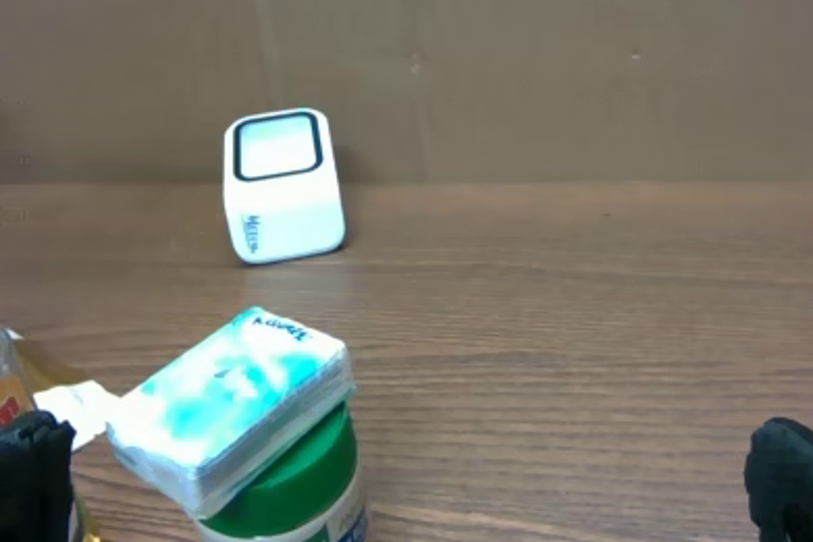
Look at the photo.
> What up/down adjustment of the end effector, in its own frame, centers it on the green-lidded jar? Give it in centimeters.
13.1 cm down
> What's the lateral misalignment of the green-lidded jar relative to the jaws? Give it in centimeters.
4.9 cm left
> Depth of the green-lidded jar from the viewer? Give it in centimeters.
23.4 cm
